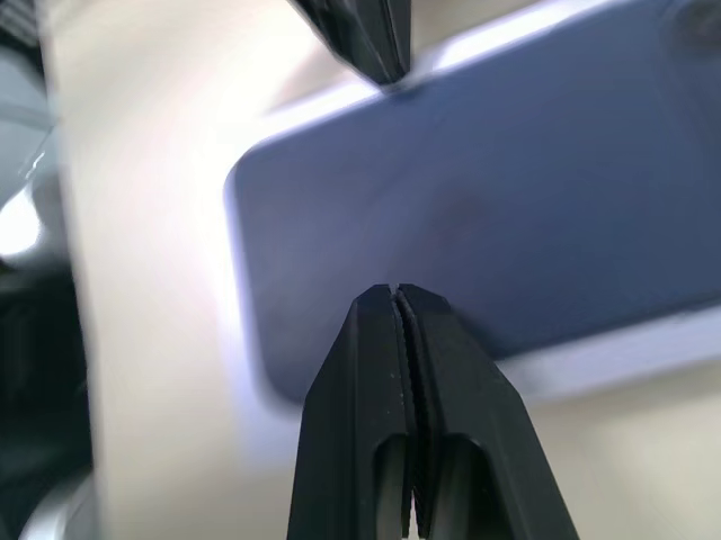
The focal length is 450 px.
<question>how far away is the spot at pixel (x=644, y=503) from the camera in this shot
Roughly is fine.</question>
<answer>0.09m</answer>
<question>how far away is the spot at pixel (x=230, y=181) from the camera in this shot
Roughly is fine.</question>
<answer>0.14m</answer>
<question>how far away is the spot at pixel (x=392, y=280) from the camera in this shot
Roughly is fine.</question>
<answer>0.10m</answer>
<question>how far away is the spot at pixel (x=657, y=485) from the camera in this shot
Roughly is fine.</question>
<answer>0.09m</answer>
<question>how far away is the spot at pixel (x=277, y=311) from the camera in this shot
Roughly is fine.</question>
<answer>0.11m</answer>
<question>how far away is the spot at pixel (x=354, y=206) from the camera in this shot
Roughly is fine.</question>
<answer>0.11m</answer>
